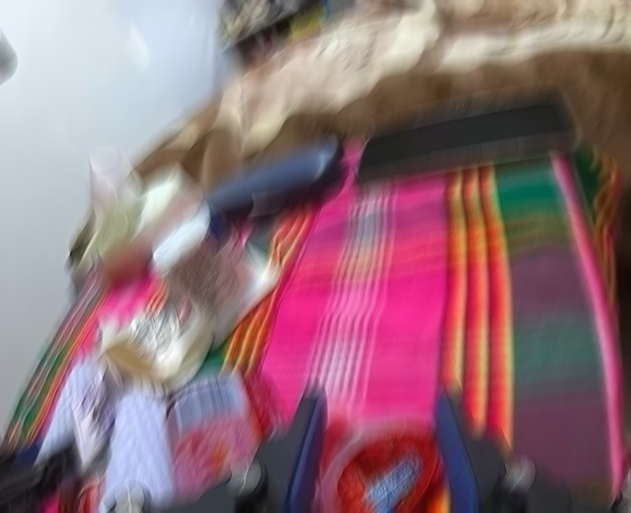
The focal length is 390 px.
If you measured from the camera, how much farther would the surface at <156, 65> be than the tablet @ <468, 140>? 1.490 meters
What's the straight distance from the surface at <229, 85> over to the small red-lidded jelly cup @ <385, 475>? 1.014 meters
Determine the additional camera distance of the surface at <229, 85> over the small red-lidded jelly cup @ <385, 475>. 0.839 meters
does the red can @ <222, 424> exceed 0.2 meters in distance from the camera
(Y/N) N
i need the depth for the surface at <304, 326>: 0.203 meters
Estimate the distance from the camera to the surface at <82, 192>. 1.383 meters
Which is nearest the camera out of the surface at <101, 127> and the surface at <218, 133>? The surface at <218, 133>
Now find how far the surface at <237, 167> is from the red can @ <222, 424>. 0.487 meters
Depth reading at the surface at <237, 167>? 0.562 meters
